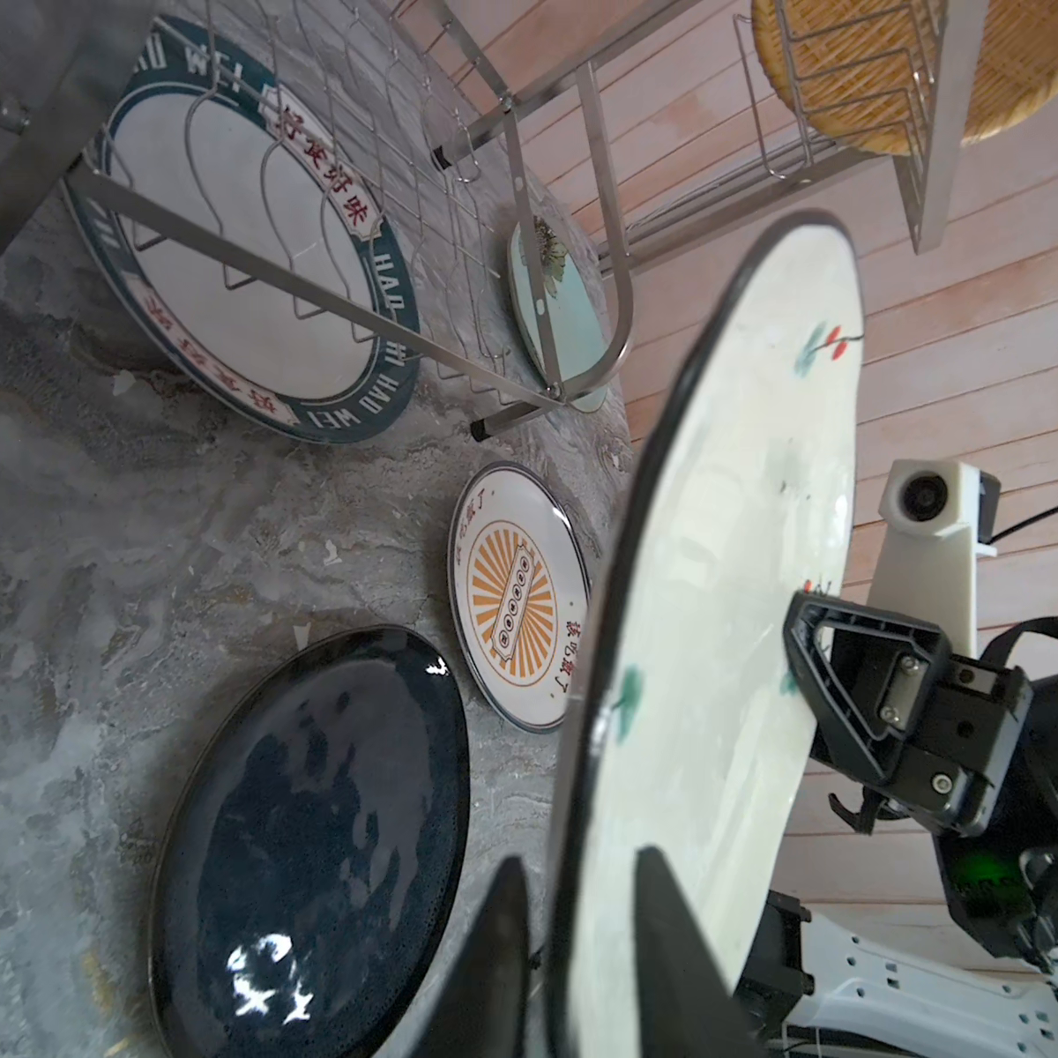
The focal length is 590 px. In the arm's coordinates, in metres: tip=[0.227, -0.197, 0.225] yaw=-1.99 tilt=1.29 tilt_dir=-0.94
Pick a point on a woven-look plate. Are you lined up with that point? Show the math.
Woven-look plate: pixel (1042, 38)
Where the gripper would land if lowered straight down: (577, 888)
Gap right in the picture ≈ 0.146 m
Gap up in the picture ≈ 0.350 m
Picture right, in the arm's axes = (cos(yaw), sin(yaw)) = (cos(-1.99), sin(-1.99)) = (-0.407, -0.913)
Picture up, in the arm's axes = (-sin(yaw), cos(yaw)) = (0.913, -0.407)
Move = gap right × picture right + gap up × picture up = 0.146 × (-0.407, -0.913) + 0.350 × (0.913, -0.407) = (0.260, -0.276) m
Goal = tip + move = (0.227, -0.197) + (0.260, -0.276) = (0.487, -0.473) m
Length of the move = √(0.260² + (-0.276)²) = 0.379 m
Lined up (within 0.02 m)? 0.379 ≥ 0.02, so no
